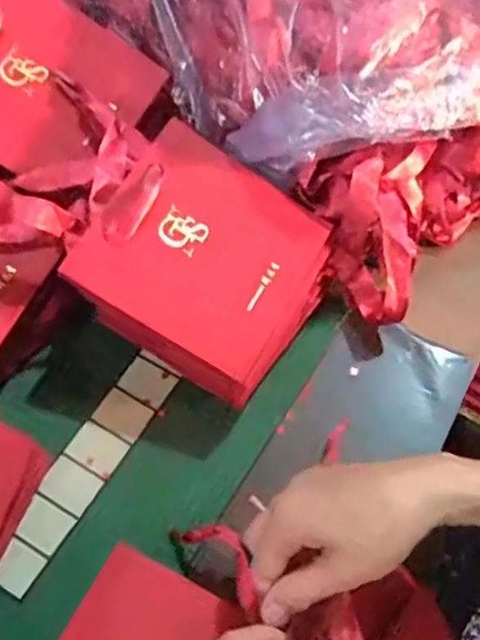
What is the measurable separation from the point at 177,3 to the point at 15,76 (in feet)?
0.45

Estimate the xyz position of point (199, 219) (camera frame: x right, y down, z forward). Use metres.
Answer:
(-0.027, -0.070, 0.458)

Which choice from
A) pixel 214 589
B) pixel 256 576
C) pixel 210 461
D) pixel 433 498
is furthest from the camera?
pixel 210 461

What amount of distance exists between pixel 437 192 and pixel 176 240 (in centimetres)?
22.5

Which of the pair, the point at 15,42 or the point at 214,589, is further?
the point at 15,42

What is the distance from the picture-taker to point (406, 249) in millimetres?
473

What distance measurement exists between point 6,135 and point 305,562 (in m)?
0.36

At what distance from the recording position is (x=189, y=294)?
44.3cm

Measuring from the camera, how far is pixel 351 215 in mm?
474

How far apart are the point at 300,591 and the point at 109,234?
0.25 metres

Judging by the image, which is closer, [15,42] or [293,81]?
[293,81]

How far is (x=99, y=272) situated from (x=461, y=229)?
30.3 centimetres

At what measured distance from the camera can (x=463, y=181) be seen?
530 mm

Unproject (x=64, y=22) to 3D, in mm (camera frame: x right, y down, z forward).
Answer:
(-131, -223, 509)

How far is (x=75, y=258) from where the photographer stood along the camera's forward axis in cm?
42.8

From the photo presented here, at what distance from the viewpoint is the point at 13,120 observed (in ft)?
1.63

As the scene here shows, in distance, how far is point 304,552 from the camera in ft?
1.16

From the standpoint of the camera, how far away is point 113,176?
0.46 m

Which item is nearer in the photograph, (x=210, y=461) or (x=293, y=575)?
(x=293, y=575)

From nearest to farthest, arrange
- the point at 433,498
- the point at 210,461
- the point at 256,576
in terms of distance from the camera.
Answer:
1. the point at 433,498
2. the point at 256,576
3. the point at 210,461

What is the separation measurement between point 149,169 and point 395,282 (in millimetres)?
195

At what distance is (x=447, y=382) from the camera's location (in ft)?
1.61

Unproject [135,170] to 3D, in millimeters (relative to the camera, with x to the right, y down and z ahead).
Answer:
(-71, -103, 462)
